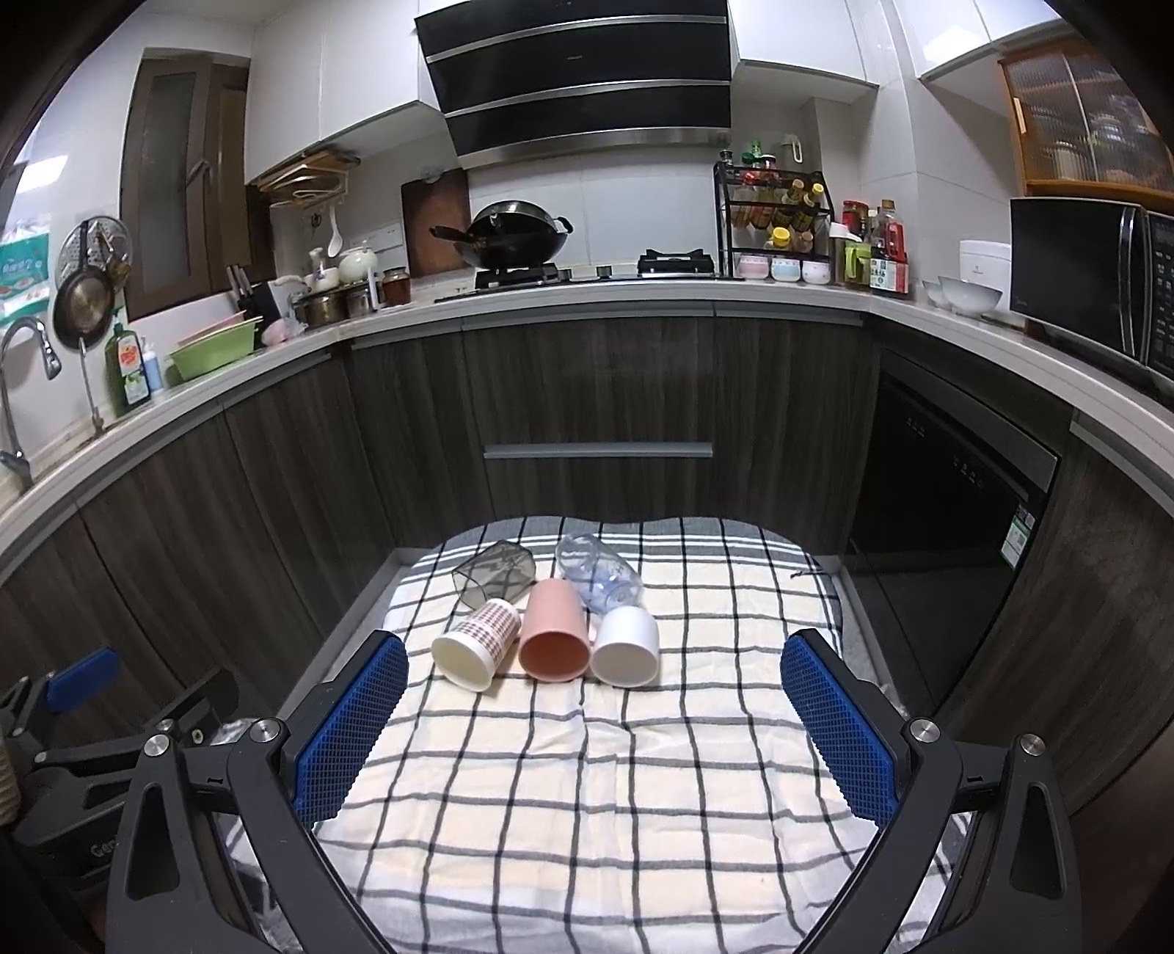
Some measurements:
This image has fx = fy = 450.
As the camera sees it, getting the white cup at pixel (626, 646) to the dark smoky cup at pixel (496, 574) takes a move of 154 millimetres left, 46 millimetres up and 144 millimetres forward.
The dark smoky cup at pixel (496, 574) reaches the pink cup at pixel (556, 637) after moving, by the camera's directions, 84 millimetres right, 50 millimetres down and 99 millimetres back.
